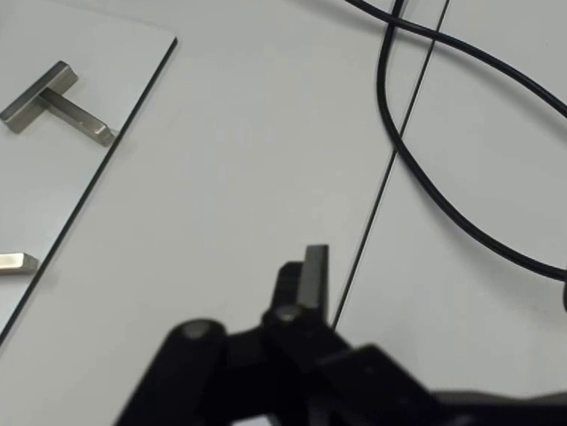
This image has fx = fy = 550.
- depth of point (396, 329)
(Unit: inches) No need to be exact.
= 13
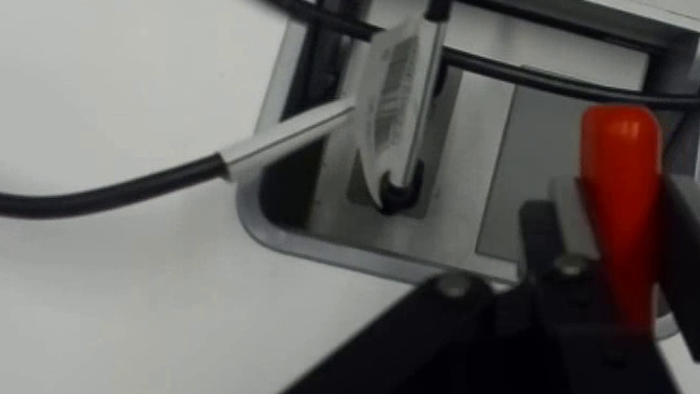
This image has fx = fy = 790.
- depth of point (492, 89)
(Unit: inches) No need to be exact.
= 11
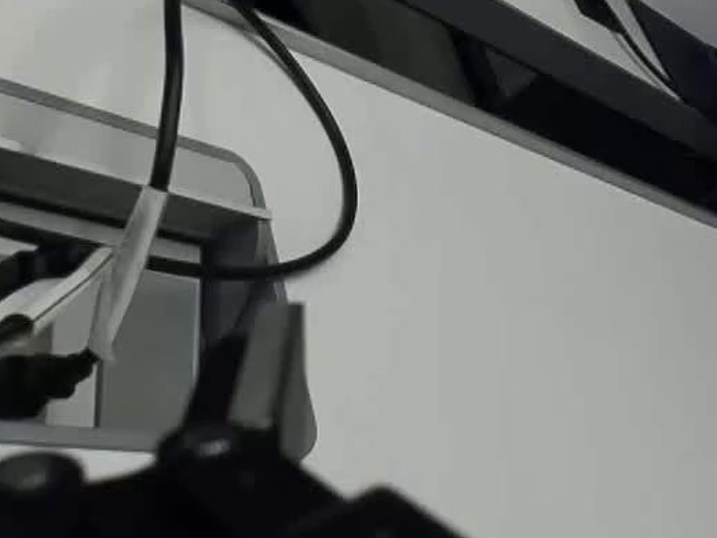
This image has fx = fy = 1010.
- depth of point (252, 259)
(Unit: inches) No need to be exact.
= 18
